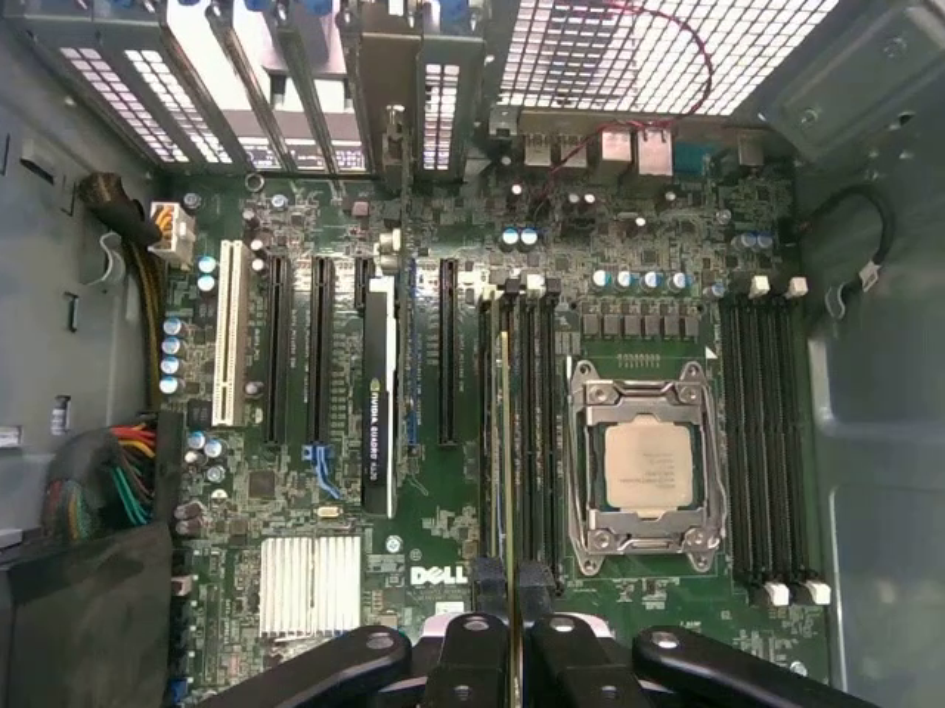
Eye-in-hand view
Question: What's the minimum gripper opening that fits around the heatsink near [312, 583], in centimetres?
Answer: Close to 4.4 cm.

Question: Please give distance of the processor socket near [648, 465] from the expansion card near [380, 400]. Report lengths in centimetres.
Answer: 14.1 cm or so.

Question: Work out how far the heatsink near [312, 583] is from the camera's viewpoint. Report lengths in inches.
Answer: 10.2 in.

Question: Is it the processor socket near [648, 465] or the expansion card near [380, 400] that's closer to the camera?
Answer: The expansion card, I think.

